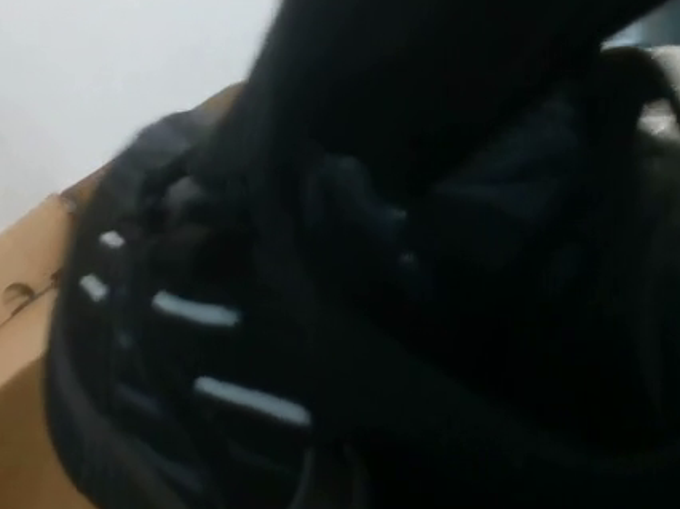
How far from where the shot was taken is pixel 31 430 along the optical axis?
35.1 cm

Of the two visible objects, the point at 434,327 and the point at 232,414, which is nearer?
the point at 434,327

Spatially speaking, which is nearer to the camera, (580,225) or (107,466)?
(580,225)

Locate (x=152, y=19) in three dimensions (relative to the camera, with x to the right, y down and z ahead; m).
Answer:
(-0.121, -0.150, 0.630)

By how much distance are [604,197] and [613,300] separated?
0.012 meters

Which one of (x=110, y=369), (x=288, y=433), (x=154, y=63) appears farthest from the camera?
(x=154, y=63)

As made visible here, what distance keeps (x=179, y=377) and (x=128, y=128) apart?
0.516m

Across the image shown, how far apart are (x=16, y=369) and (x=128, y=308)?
0.219 m

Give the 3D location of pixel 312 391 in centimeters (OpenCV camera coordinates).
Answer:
(-0.3, 1.7, 11.6)

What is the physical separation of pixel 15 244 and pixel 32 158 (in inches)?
2.49

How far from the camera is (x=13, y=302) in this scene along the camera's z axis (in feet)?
1.723

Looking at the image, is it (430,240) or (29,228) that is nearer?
(430,240)

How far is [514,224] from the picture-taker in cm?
10.3

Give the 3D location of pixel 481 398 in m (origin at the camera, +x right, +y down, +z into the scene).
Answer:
(0.016, 0.016, 0.109)

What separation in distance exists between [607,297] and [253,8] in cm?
63.6

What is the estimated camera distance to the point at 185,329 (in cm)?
13.1

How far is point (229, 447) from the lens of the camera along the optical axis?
132 millimetres

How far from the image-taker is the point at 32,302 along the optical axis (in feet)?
1.737

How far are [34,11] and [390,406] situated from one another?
50.2cm

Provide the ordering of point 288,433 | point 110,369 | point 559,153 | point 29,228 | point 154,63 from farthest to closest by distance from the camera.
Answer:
point 154,63 > point 29,228 > point 110,369 > point 288,433 > point 559,153

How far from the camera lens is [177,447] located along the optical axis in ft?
0.467

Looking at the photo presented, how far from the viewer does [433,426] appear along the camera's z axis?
11.1cm

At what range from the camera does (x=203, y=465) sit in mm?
138
